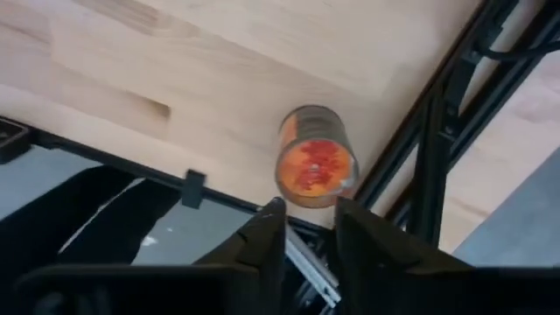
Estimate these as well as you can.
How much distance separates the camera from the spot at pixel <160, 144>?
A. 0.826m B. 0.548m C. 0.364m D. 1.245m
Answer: C
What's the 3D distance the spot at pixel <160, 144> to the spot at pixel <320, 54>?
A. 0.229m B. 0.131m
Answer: A
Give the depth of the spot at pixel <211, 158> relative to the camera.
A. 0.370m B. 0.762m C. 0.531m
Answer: A
